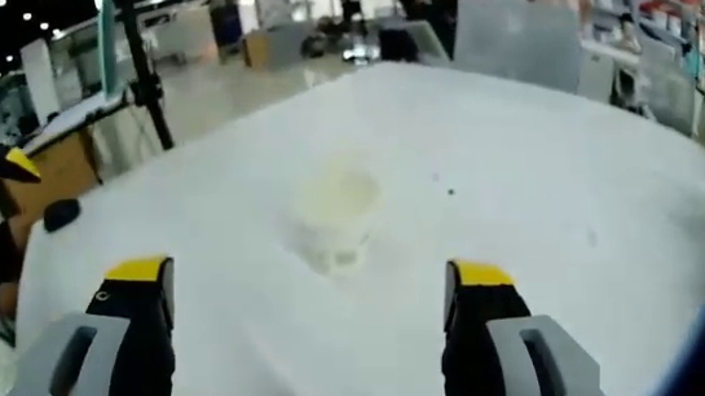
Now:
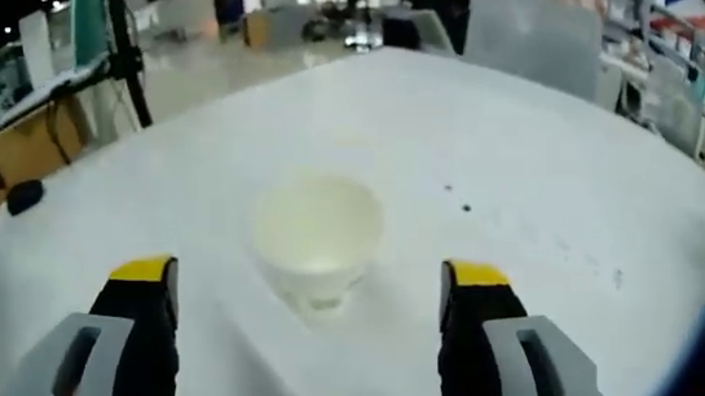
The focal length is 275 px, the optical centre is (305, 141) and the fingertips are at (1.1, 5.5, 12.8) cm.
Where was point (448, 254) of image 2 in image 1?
[450, 253]
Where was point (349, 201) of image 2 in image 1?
[357, 198]
